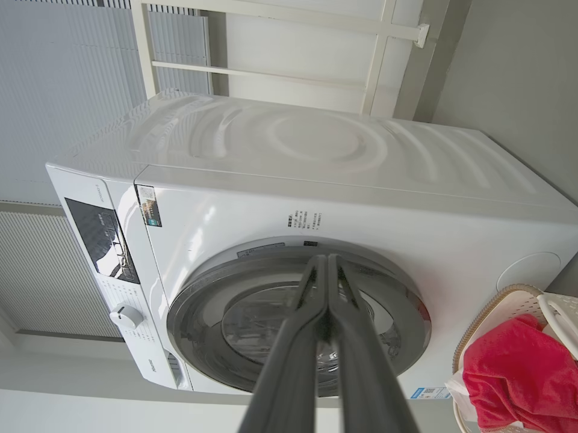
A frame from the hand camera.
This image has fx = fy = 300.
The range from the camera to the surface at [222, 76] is 1.358 m.
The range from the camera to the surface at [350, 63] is 1.265 m.
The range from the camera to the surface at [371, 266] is 0.426 m.
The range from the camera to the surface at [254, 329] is 0.575 m.
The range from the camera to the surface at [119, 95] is 1.384 m.
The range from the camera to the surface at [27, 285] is 1.981 m.
